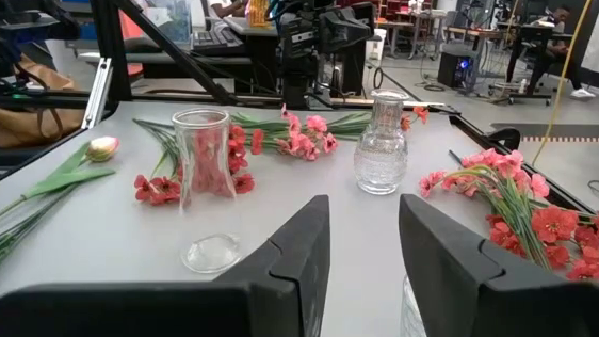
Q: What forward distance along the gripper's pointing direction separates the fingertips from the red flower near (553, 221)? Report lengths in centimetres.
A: I'd say 21.6 cm.
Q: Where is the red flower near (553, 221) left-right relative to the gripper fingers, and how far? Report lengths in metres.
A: 0.227 m to the right, approximately.
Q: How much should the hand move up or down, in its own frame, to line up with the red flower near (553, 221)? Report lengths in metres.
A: Go 0.140 m down.
